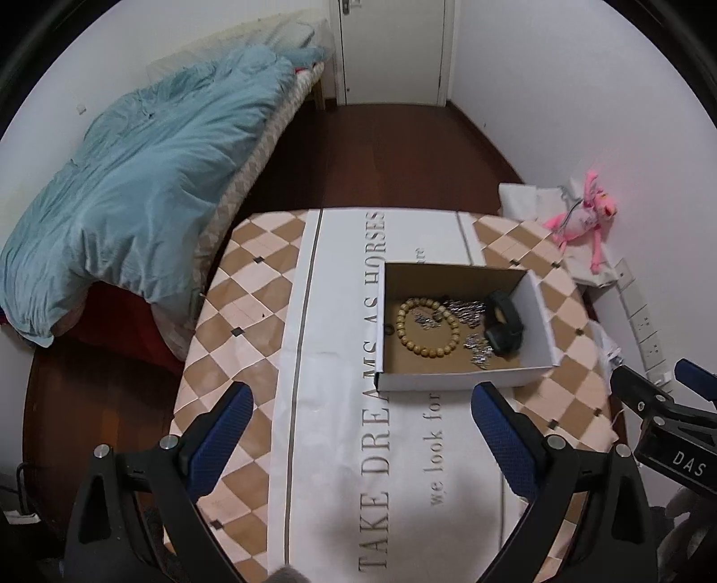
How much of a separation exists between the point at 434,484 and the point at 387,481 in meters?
0.048

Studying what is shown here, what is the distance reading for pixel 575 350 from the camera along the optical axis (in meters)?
0.289

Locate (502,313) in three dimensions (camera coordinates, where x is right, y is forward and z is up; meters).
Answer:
(0.152, 0.268, -0.009)

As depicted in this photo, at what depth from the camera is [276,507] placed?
21.5 centimetres

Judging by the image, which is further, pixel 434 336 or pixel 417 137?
pixel 417 137

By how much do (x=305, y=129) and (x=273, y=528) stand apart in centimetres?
201.2

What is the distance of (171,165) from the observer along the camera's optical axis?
0.325 meters

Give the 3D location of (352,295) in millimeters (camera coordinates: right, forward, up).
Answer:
(-11, 346, 12)

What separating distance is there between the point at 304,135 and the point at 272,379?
1.752m

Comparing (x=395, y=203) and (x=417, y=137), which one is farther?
(x=417, y=137)

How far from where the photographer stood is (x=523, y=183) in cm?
110.2

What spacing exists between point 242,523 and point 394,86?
2564mm

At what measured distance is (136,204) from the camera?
0.935 ft

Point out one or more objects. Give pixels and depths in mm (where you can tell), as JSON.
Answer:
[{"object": "open cardboard box", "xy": [448, 381], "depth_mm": 238}, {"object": "black smartwatch", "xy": [504, 323]}, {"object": "wooden bead bracelet", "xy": [428, 328]}, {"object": "teal duvet", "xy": [135, 202], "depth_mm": 284}, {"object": "white lettered runner", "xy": [341, 314], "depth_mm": 332}]

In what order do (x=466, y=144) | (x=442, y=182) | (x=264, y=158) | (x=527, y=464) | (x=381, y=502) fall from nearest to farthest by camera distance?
(x=527, y=464), (x=381, y=502), (x=264, y=158), (x=442, y=182), (x=466, y=144)

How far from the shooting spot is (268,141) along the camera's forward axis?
660mm

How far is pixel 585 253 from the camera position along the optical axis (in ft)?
2.255

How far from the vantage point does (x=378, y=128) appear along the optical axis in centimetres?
156.2
